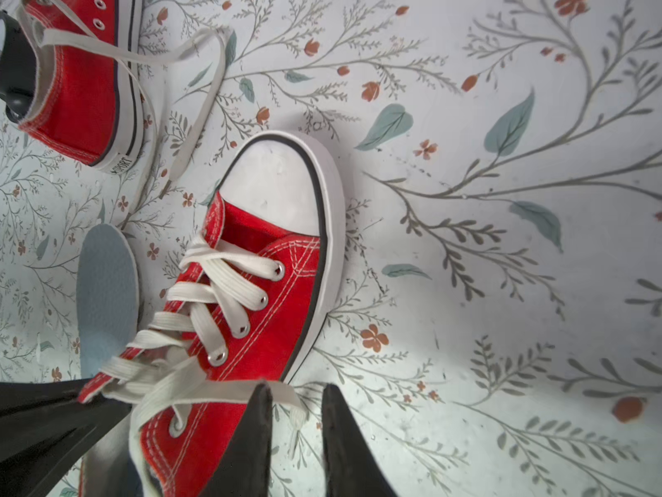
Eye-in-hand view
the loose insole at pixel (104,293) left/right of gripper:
Left
